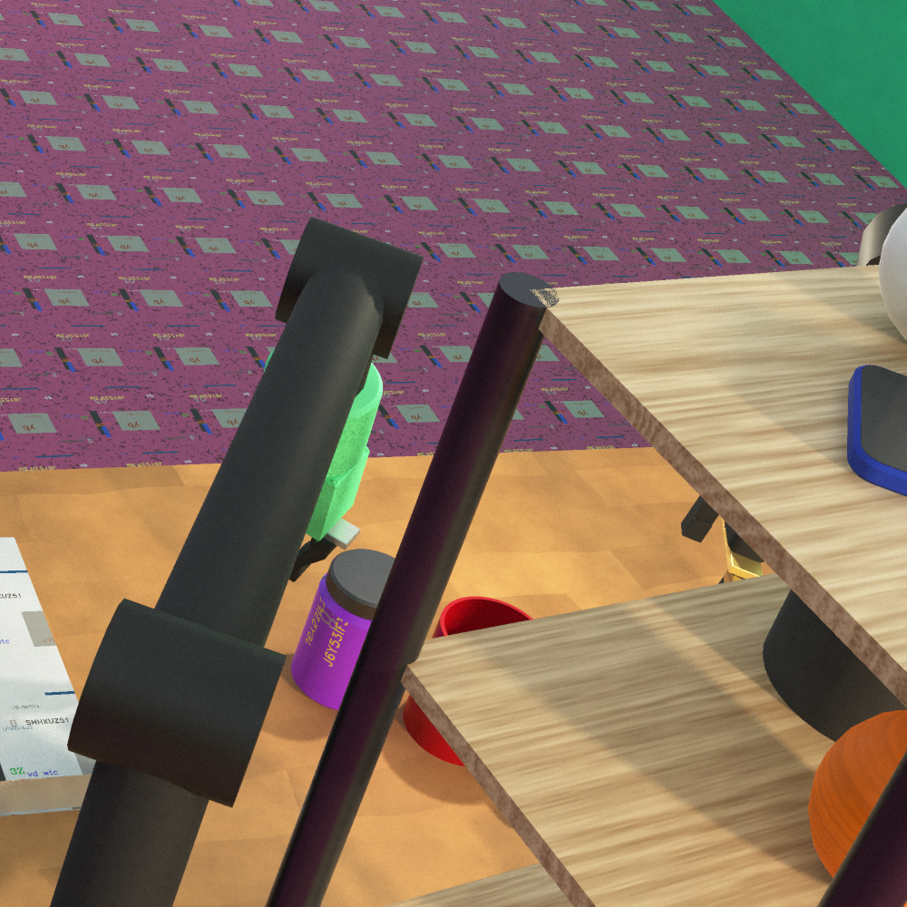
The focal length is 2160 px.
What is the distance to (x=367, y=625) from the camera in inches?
59.00

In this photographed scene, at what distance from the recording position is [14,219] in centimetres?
371.6

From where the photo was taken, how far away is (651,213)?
4528mm

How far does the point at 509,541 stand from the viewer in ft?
5.857

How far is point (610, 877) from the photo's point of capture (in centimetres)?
75.0

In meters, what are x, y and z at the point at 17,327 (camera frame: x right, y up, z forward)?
(-0.695, 0.200, 3.448)

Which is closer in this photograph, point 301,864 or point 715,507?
point 715,507

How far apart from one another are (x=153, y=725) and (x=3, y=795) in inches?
21.54

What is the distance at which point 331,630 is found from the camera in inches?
59.35

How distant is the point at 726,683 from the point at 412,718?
0.704 m

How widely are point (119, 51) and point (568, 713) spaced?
3742 millimetres

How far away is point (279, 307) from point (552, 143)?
11.380 ft

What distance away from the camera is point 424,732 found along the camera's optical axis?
1.537 metres

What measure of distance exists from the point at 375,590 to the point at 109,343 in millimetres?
2070

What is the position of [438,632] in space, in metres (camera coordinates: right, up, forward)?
(-0.010, -0.126, 1.515)

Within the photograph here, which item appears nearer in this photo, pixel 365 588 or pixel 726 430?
pixel 726 430

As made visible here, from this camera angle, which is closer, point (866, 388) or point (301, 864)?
point (866, 388)

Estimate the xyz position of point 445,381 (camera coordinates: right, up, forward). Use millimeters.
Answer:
(-13, 124, 3721)

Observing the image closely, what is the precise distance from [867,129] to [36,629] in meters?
4.036

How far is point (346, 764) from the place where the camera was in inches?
32.90

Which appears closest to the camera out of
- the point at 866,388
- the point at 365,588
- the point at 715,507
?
the point at 715,507

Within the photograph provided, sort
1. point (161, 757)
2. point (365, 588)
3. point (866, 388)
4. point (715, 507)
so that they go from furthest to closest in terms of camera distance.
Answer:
1. point (365, 588)
2. point (161, 757)
3. point (866, 388)
4. point (715, 507)

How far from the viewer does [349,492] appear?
1379 mm
